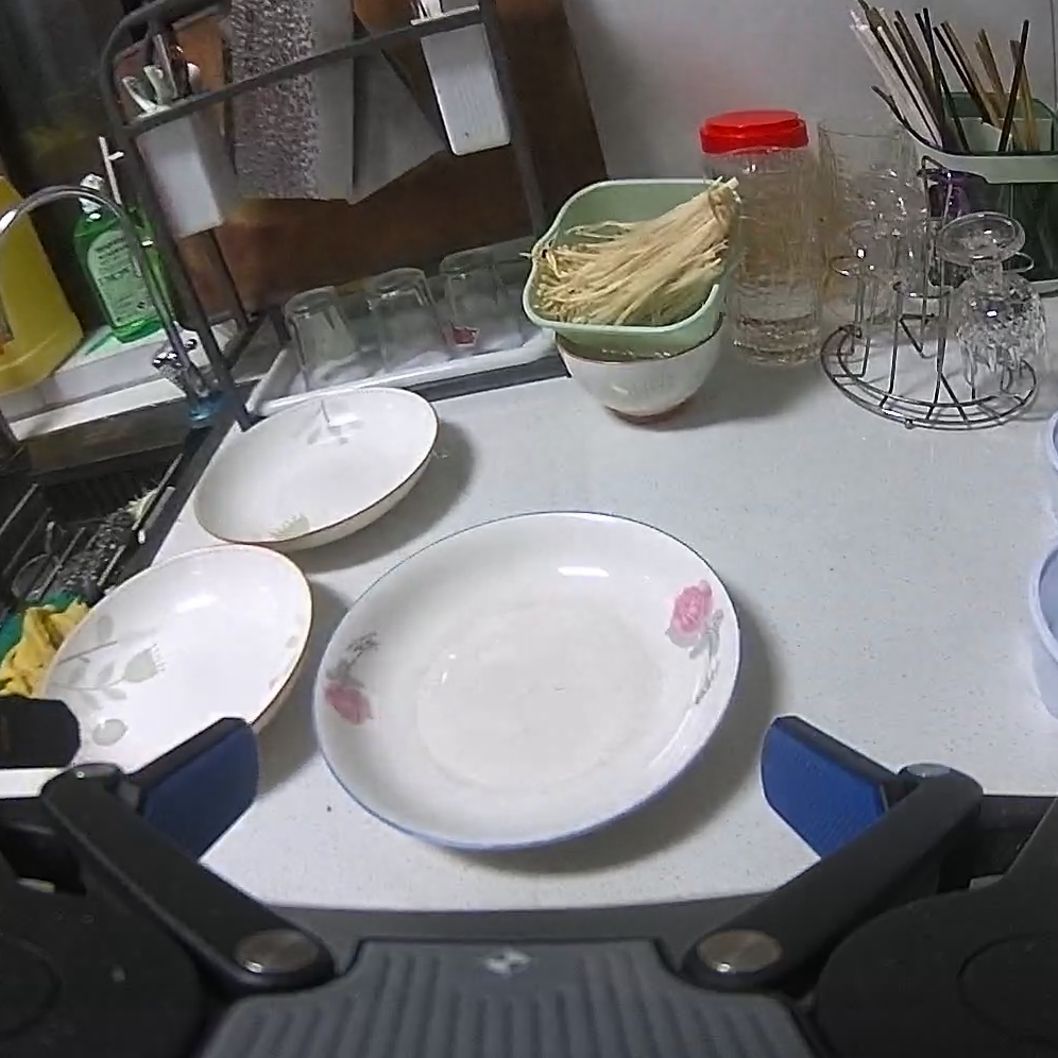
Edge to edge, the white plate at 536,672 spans 20 cm.
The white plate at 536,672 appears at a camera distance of 38 cm.
